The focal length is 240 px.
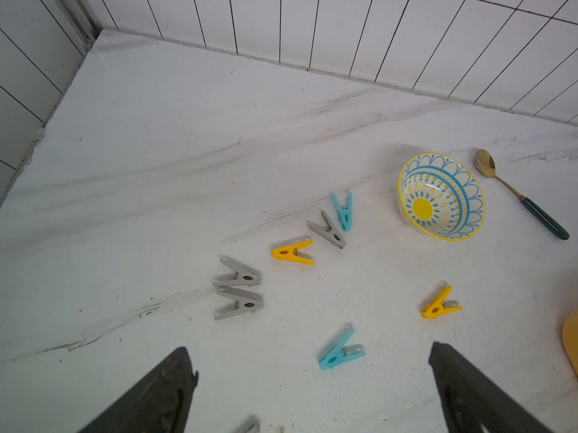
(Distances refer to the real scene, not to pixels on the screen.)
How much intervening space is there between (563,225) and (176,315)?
59.4 centimetres

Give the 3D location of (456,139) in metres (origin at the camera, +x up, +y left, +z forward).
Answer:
(0.129, -0.297, 0.413)

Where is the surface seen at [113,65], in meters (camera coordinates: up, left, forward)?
(0.224, 0.277, 0.407)

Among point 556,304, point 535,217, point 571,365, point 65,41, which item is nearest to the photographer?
point 571,365

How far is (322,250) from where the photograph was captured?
327mm

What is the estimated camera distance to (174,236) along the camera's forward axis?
32.0cm

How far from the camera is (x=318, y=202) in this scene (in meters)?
0.35

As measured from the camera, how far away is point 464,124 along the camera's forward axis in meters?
0.43

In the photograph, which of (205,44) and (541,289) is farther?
(205,44)

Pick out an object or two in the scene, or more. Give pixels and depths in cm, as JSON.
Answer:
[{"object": "white marble table", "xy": [172, 150], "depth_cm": 36.3}]

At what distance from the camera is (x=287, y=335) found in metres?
0.29

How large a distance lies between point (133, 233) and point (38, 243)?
101mm

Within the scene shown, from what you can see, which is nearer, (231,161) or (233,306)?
(233,306)

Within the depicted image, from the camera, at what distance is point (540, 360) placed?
297 millimetres

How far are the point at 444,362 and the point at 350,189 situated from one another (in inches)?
11.71

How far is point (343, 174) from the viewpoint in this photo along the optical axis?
1.219 feet

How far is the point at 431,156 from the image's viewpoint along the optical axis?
1.091 ft

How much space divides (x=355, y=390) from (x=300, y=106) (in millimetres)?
389
